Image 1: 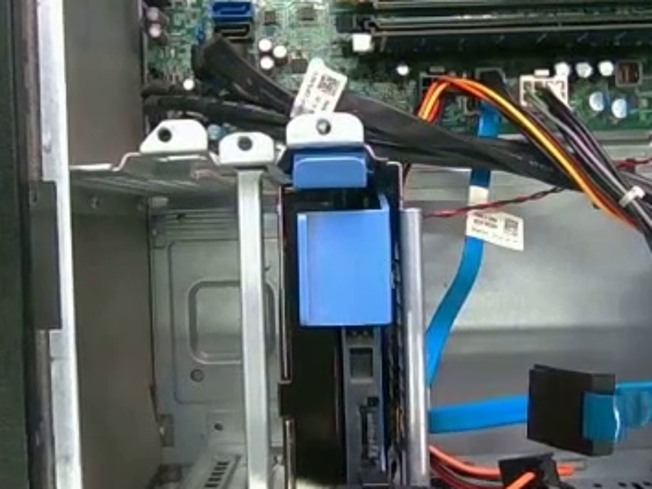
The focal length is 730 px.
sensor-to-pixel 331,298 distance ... 16.7cm
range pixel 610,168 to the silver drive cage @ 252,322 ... 14.9cm
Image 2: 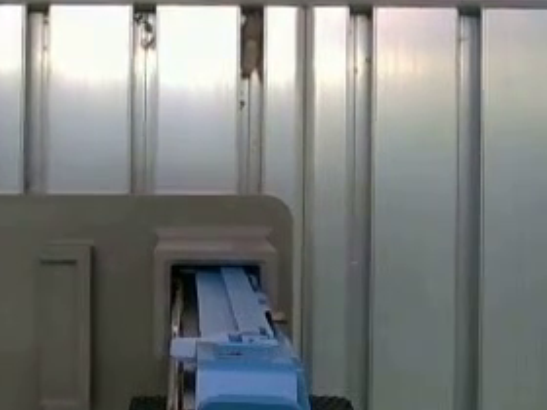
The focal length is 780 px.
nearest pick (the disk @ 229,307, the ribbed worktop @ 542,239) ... the disk
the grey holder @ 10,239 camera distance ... 27.3cm
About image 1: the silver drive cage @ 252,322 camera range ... 16.9cm
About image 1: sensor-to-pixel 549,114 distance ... 26.6cm
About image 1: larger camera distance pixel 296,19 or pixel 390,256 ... pixel 296,19
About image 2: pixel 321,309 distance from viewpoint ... 29.4cm
